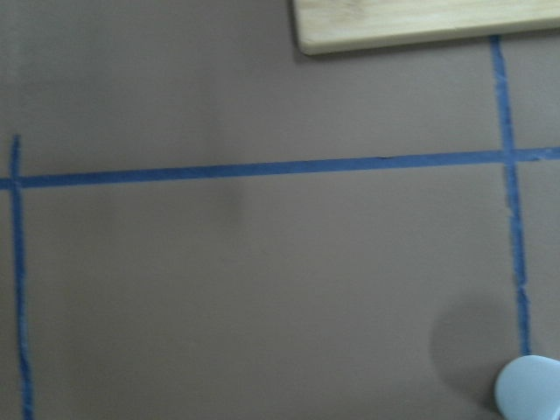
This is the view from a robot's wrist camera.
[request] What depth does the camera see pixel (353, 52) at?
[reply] 330mm
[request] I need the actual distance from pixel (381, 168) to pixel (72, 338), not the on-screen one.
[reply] 285mm
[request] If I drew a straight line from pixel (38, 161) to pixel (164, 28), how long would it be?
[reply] 151mm
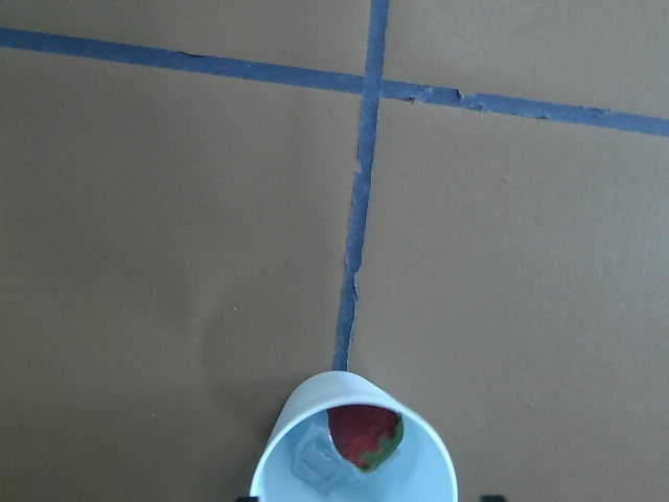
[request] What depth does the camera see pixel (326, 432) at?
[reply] 253mm
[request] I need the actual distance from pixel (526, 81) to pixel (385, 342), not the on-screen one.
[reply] 165mm
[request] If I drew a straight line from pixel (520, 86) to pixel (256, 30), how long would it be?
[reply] 147mm
